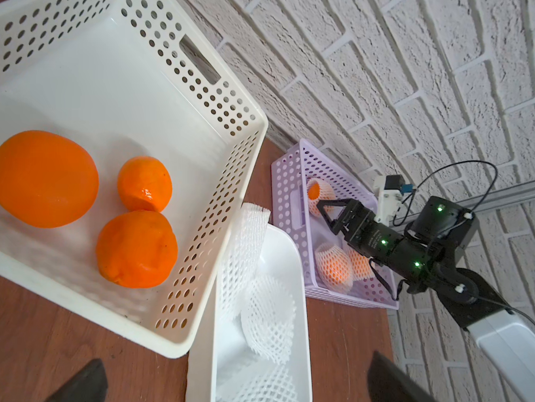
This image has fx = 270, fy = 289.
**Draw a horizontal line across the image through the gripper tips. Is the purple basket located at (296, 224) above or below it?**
above

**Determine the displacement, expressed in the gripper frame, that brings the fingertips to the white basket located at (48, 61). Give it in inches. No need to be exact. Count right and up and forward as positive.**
(-8, 4, 10)

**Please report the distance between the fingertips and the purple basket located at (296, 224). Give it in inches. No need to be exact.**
14

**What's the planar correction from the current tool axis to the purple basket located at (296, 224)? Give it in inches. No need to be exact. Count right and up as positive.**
(4, -5)

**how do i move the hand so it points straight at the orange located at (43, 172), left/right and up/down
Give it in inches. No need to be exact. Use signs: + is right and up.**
(-6, 1)

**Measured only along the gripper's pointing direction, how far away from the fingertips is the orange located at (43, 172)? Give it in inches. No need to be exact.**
5

